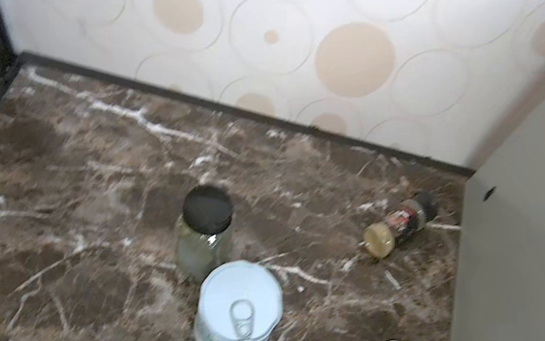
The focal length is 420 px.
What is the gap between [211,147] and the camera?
21.56 inches

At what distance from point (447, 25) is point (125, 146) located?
408mm

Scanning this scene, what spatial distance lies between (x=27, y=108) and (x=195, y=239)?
282 millimetres

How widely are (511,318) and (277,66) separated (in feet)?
1.309

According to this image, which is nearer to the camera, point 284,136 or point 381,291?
point 381,291

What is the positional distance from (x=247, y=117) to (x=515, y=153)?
355 millimetres

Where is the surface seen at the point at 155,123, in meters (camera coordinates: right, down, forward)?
(-0.140, -0.050, 0.550)

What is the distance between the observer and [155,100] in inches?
22.58

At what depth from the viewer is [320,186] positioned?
0.548 m

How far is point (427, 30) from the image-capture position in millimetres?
516

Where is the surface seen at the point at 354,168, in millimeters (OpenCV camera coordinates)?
(119, 0, 579)

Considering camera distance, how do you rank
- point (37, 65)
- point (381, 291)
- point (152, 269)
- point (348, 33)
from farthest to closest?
point (37, 65) → point (348, 33) → point (381, 291) → point (152, 269)

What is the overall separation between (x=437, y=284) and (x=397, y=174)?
0.160 m

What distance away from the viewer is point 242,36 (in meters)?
0.551

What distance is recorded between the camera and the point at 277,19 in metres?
0.530

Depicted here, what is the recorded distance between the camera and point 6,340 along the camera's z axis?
37.8 centimetres

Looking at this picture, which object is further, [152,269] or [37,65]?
[37,65]

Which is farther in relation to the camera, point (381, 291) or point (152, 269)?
point (381, 291)

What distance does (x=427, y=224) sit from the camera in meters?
0.550

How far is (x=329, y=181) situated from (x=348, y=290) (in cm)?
14.6

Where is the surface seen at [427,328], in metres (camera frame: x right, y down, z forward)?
(0.183, 0.173, 0.458)

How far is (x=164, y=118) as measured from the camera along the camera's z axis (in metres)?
0.558

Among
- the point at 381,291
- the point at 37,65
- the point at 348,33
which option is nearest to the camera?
the point at 381,291
